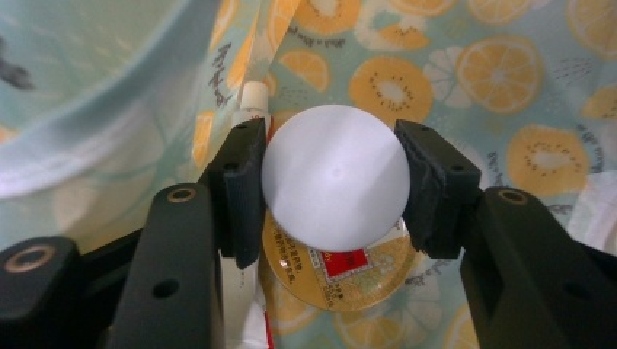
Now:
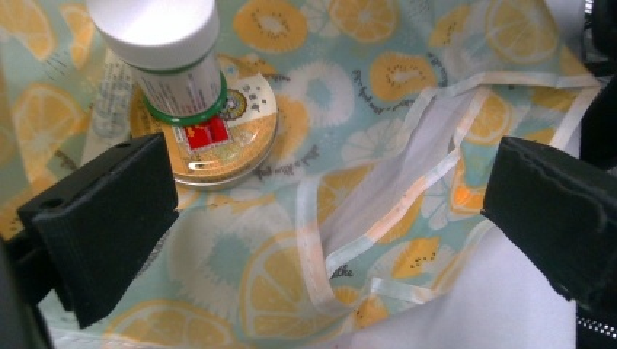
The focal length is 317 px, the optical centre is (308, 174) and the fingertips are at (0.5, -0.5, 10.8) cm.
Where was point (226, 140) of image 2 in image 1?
[365, 265]
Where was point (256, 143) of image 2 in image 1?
[398, 269]
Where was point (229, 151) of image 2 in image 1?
[369, 280]
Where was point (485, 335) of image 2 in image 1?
out of view
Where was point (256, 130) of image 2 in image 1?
[397, 253]
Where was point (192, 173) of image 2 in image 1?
[333, 307]
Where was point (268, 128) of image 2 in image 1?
[408, 250]
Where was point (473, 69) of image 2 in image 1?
out of view
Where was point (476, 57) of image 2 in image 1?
out of view
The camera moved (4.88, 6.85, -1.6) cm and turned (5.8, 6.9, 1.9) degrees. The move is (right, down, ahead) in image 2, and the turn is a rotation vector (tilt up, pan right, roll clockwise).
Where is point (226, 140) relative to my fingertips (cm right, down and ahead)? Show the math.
Same point in image 1: (365, 265)
Lens distortion: small
With the camera's turn undone = (365, 265) rotated by (-5.8, -6.9, -1.9) degrees = (331, 298)
Parallax in y = 298 - 140 = 158 px
Pixels from centre = 298 - 174 = 124 px
Depth = (focal length · move down - pixels from centre · move ahead) / parallax = (317 · 6.85 - 124 · (-1.6)) / 158 = (2171.45 - (-198.4)) / 158 = 2369.85 / 158 = 15.0 cm
Right of the camera = (x - centre x) · depth / focal length = (226 - 308) · 15.0 / 317 = -3.9 cm
Down from the camera = (y - centre y) · depth / focal length = (140 - 174) · 15.0 / 317 = -1.6 cm
From the fingertips = (right, down, depth) - fingertips = (-3.9, -1.6, 15.0) - (0.5, -0.5, 10.8) = (-4.4, -1.1, 4.2) cm
Between the fingers? no
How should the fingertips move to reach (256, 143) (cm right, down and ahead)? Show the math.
Same point in image 1: (398, 269)
Lens distortion: small
With the camera's turn undone = (398, 269) rotated by (-5.8, -6.9, -1.9) degrees = (364, 300)
Parallax in y = 300 - 143 = 157 px
Pixels from centre = 300 - 174 = 126 px
Depth = (focal length · move down - pixels from centre · move ahead) / parallax = (317 · 6.85 - 126 · (-1.6)) / 157 = (2171.45 - (-201.6)) / 157 = 2373.05 / 157 = 15.1 cm
Right of the camera = (x - centre x) · depth / focal length = (256 - 308) · 15.1 / 317 = -2.5 cm
Down from the camera = (y - centre y) · depth / focal length = (143 - 174) · 15.1 / 317 = -1.5 cm
From the fingertips = (right, down, depth) - fingertips = (-2.5, -1.5, 15.1) - (0.5, -0.5, 10.8) = (-3.0, -1.0, 4.3) cm
Between the fingers? no
